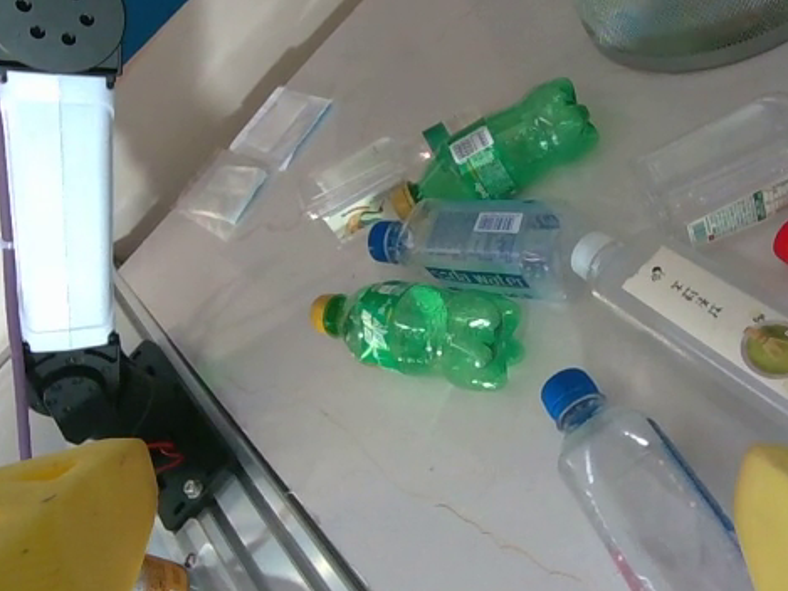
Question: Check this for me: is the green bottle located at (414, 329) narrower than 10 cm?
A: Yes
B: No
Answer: A

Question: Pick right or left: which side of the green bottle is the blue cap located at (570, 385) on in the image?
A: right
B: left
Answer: A

